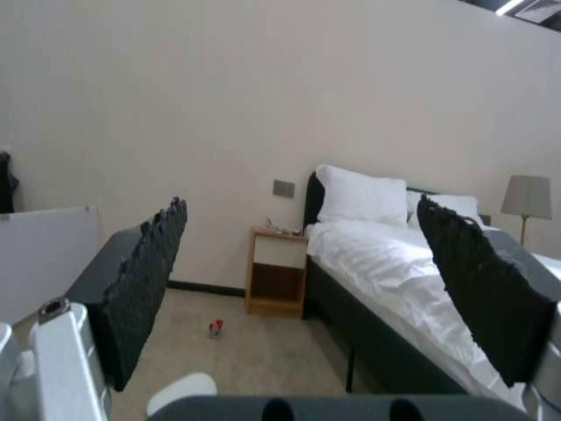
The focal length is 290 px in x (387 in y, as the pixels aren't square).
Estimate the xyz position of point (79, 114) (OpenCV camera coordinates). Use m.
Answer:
(-1.459, -0.526, 2.051)

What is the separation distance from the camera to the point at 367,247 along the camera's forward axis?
1.284 m

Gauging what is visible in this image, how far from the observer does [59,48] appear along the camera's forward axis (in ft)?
6.584

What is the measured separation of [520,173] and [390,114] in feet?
4.570

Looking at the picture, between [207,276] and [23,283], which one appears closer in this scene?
[23,283]

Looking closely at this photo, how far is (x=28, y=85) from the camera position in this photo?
6.542ft

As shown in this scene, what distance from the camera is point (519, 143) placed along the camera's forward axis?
264.4cm

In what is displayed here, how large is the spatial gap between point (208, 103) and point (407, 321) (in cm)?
182.8

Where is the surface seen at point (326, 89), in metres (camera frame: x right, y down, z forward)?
(0.367, -0.742, 2.322)

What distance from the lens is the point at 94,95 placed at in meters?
2.060

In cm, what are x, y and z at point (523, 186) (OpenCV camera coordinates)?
(199.6, -15.1, 233.9)

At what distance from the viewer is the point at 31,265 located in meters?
1.422

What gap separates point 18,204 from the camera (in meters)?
2.013

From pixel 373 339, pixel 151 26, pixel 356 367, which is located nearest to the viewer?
pixel 373 339

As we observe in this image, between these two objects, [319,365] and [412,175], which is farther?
[412,175]

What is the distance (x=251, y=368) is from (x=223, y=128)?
1381 mm

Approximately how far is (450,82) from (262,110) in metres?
1.657

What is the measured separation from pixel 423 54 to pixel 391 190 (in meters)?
0.963

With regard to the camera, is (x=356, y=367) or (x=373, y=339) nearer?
(x=373, y=339)

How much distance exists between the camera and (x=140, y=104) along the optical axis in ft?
6.929

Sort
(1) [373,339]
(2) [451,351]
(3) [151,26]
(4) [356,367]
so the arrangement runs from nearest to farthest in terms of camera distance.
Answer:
(2) [451,351] < (1) [373,339] < (4) [356,367] < (3) [151,26]

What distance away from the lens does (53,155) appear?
2036 mm

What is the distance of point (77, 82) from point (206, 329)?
1635 mm
